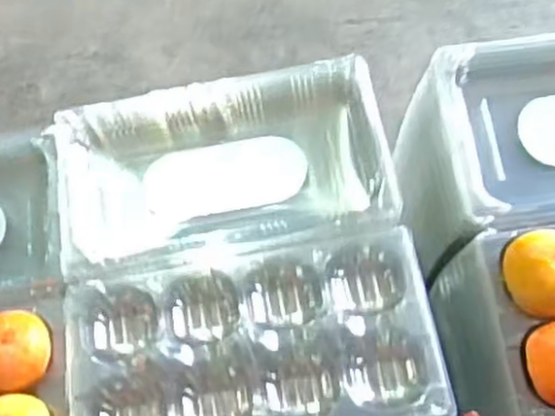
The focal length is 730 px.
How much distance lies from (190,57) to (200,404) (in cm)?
113.6

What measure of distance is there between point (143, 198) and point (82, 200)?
49 mm

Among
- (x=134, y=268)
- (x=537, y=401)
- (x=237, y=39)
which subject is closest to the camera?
(x=537, y=401)

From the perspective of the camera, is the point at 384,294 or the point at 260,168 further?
the point at 260,168

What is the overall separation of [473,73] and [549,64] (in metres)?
0.07

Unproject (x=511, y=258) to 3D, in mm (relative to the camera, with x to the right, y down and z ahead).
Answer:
(166, 35, 520)

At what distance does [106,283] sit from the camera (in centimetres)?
55.4

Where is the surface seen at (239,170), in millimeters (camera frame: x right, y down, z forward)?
(-32, -31, 606)

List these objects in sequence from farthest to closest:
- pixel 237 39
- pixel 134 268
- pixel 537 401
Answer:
pixel 237 39 > pixel 134 268 > pixel 537 401

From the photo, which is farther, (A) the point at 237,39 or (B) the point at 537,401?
(A) the point at 237,39

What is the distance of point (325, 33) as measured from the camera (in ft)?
5.23

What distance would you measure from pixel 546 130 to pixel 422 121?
111mm

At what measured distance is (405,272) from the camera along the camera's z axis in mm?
535

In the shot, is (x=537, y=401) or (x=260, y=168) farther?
(x=260, y=168)

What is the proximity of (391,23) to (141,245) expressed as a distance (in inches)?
46.96

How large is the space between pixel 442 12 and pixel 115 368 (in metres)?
1.35

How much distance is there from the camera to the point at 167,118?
24.11 inches

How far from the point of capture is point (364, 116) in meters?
0.59

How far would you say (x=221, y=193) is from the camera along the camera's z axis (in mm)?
596

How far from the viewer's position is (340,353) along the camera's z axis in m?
0.51

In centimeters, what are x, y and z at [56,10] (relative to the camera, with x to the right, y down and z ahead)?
(-52.9, -47.4, 172.3)

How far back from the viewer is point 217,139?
61.8 centimetres

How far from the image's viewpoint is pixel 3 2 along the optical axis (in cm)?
176.2
